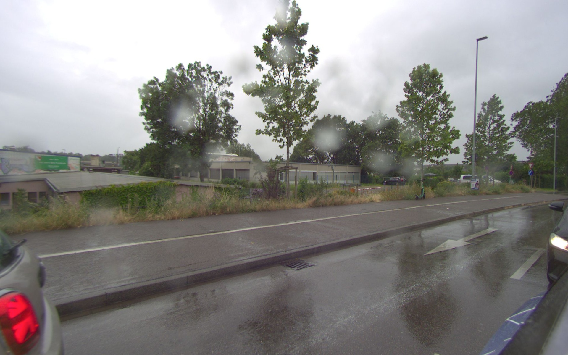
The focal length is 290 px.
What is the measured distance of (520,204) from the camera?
55.1 ft

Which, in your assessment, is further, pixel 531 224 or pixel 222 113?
pixel 222 113

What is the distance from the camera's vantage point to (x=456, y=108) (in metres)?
19.4

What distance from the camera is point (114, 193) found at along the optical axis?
682 inches

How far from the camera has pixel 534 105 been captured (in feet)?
151

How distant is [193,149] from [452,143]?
974 inches

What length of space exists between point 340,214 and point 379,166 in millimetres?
54400

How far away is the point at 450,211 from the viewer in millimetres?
11616

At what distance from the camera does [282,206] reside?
10833 millimetres

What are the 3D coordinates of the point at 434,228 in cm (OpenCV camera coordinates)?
(449, 153, 854)

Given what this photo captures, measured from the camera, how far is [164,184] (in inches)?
757

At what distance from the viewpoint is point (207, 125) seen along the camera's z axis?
117 ft

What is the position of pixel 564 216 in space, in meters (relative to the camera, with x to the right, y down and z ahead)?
(4.18, 0.60, 4.31)

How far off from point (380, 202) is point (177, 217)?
969 centimetres

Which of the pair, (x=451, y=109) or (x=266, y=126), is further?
(x=451, y=109)

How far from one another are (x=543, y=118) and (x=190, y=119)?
5649 cm

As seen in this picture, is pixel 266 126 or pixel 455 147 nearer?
pixel 266 126

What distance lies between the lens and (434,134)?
69.1ft

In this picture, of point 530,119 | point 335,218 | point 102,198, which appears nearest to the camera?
point 335,218

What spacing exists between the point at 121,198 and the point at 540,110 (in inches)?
2381

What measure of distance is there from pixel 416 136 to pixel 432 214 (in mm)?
9552

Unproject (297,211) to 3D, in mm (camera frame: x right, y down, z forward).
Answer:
(583, 1248, 10154)

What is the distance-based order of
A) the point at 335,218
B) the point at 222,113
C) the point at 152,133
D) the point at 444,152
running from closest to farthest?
1. the point at 335,218
2. the point at 444,152
3. the point at 152,133
4. the point at 222,113
